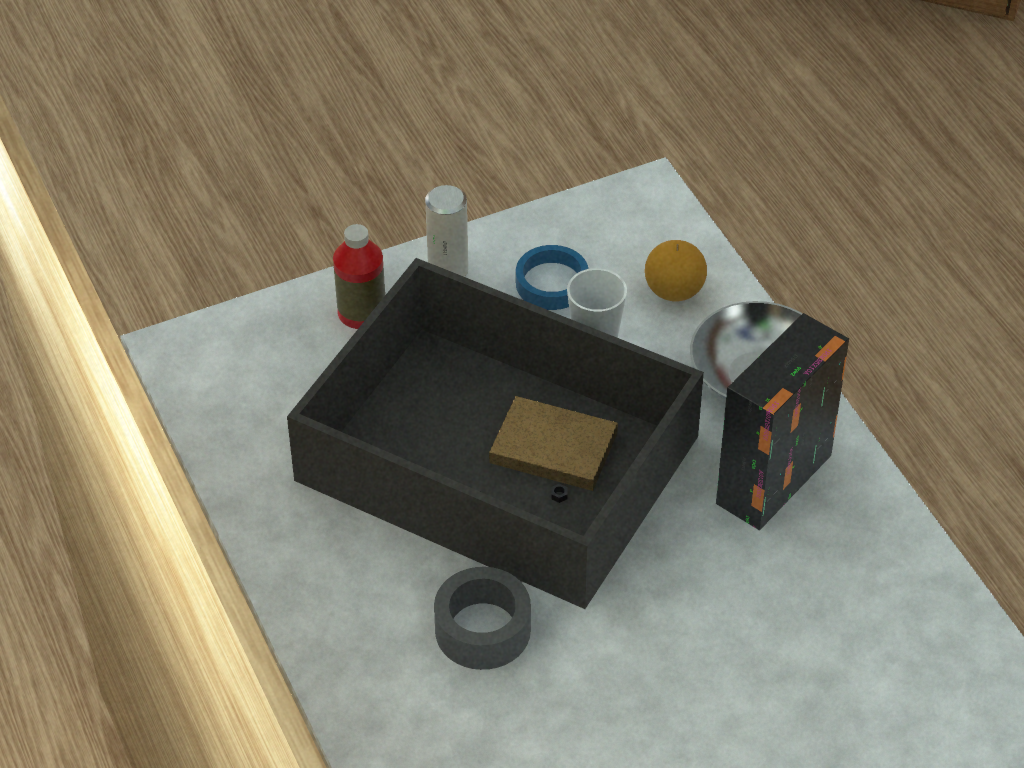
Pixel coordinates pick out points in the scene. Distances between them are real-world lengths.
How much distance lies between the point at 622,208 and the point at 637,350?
1.273ft

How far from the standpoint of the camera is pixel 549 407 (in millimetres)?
2910

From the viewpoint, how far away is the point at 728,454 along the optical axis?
2.759 meters

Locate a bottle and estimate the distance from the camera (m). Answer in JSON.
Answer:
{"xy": [358, 276], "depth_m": 2.960}

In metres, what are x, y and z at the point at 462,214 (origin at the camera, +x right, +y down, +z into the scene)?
(-0.063, -0.216, 3.002)

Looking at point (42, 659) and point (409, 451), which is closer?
point (409, 451)

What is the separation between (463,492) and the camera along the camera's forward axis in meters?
2.699

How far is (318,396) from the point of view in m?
2.811

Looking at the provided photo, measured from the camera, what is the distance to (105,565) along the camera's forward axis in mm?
2860

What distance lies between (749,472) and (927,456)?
1179 millimetres

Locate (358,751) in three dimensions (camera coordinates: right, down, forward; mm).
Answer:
(-170, 407, 2609)

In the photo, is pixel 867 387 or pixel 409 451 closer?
pixel 409 451

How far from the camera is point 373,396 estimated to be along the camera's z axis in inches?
116.23

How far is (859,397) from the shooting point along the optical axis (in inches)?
155.37

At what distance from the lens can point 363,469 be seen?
9.091 feet

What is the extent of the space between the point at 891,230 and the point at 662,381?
1.468m

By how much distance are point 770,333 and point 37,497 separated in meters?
1.382

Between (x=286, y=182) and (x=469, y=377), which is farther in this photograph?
(x=286, y=182)
